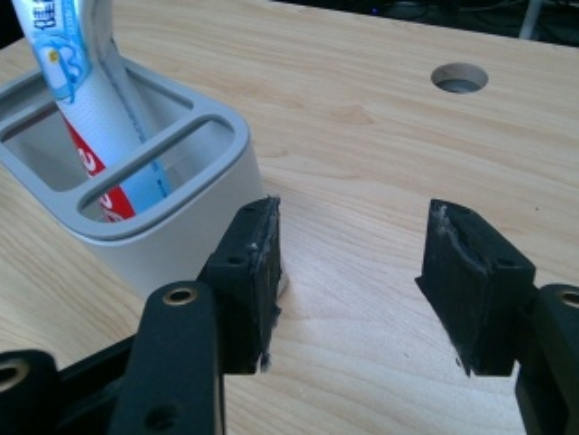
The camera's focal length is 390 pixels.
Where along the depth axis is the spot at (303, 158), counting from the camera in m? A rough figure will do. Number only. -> 0.31
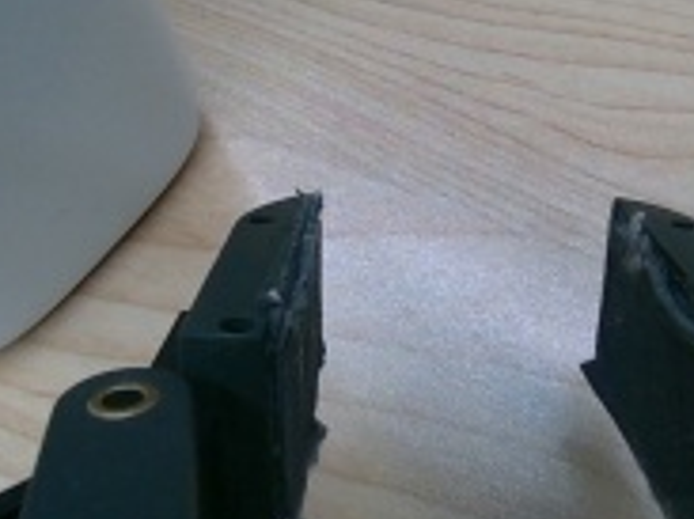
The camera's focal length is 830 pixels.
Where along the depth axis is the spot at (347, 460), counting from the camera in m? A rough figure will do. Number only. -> 0.12
